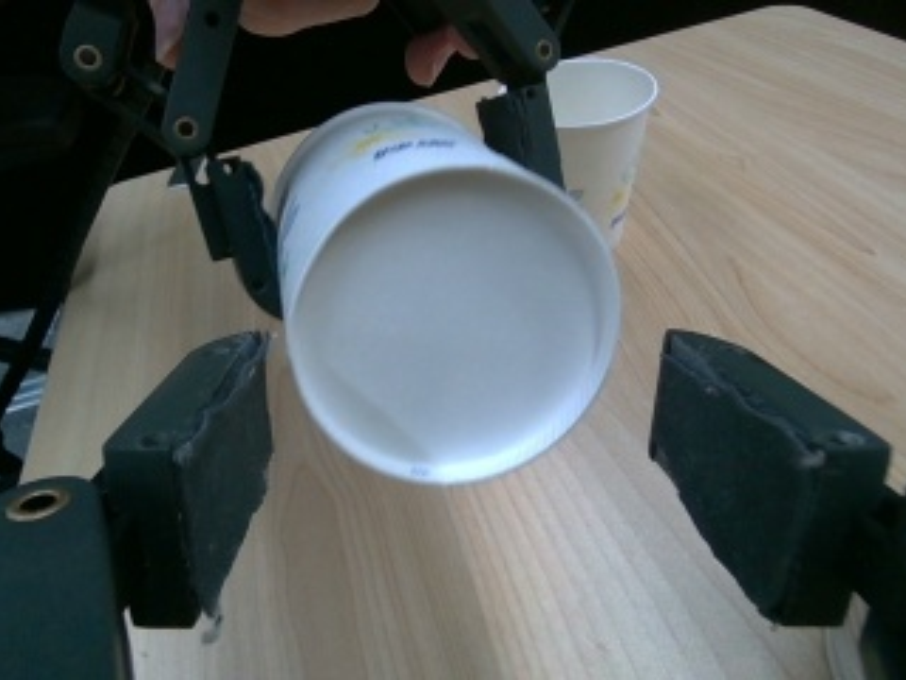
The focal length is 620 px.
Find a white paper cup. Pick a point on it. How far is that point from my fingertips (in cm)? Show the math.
Where the fingertips would meet: pixel (460, 375), depth ≈ 11.2 cm
White paper cup: pixel (448, 276), depth ≈ 9.7 cm
Forward = object depth - fingertip depth = 9.7 - 11.2 = -1.5 cm
Right of the fingertips ≈ -0.3 cm
Down from the fingertips ≈ -1.7 cm
Distance = √(forward² + right² + down²) = √((-1.5)² + (-0.3)² + (-1.7)²) = 2.3 cm
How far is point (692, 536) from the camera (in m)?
0.207
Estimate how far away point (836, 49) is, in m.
0.446
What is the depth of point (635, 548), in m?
0.207
